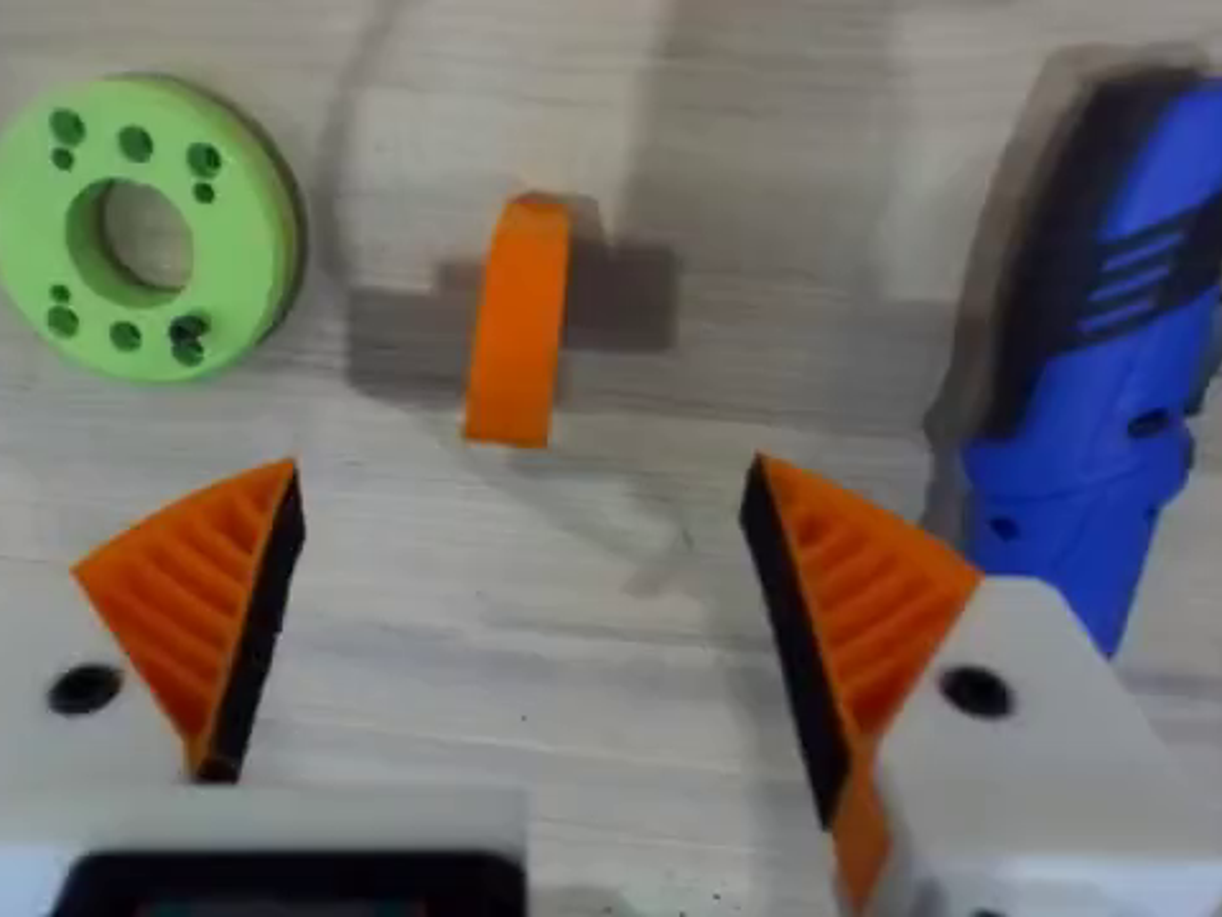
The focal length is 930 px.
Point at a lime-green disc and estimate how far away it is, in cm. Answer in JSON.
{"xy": [131, 128], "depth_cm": 25.7}
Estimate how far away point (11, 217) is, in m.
0.267
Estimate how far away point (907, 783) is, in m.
0.091
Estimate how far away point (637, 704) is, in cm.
34.9
